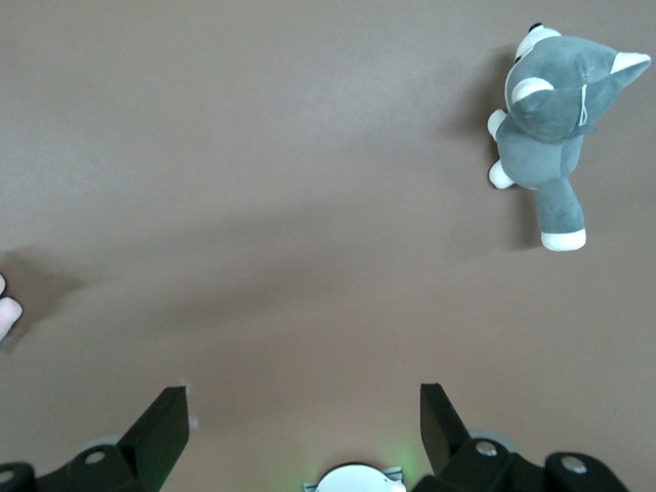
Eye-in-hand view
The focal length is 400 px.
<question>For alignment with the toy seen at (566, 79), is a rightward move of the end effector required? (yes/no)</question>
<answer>Yes.</answer>
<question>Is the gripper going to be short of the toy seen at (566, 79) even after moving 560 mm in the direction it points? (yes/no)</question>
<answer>No.</answer>
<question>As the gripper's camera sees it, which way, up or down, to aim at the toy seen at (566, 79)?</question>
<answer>up</answer>
